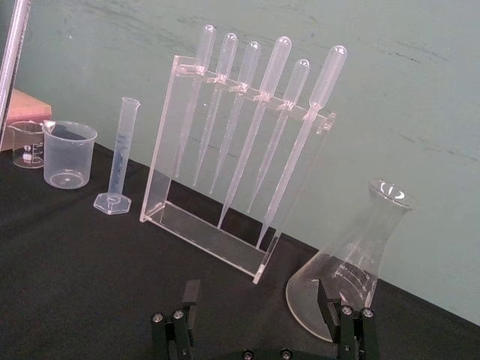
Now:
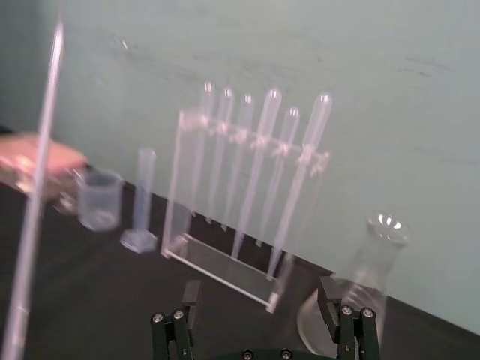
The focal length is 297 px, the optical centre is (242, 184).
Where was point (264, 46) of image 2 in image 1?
[256, 15]
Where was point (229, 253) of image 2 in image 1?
[214, 222]
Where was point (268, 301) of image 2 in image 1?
[254, 272]
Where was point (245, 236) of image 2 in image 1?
[228, 208]
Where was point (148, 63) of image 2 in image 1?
[127, 22]
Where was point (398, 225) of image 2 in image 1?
[400, 194]
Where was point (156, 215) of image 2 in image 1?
[132, 180]
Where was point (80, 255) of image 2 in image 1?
[44, 214]
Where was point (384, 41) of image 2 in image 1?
[379, 21]
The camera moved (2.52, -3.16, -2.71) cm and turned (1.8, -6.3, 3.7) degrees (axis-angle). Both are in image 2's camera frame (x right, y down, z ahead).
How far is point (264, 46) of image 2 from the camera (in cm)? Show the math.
Match in image 1: (256, 15)
Lens distortion: small
Without the rotation = (256, 15) rotated by (-1.8, 6.3, -3.7) degrees = (278, 24)
Disparity in y = 24 - 46 = -22 px
Pixels from centre = 24 - 184 = -160 px
Depth = (focal length · move down - pixels from centre · move ahead) / disparity = (297 · (-3.16) - (-160) · (-2.71)) / (-22) = (-938.52 - 433.6) / (-22) = -1372.12 / (-22) = 62.4 cm
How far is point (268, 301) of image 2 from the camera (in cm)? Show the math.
Match in image 1: (254, 272)
Lens distortion: small
Without the rotation = (254, 272) rotated by (-1.8, 6.3, -3.7) degrees = (293, 281)
Disparity in x = 293 - 268 = 25 px
Pixels from centre = 293 - 242 = 51 px
Depth = (focal length · move right - pixels from centre · move ahead) / disparity = (297 · 2.52 - 51 · (-2.71)) / 25 = (748.44 - (-138.21)) / 25 = 886.65 / 25 = 35.5 cm
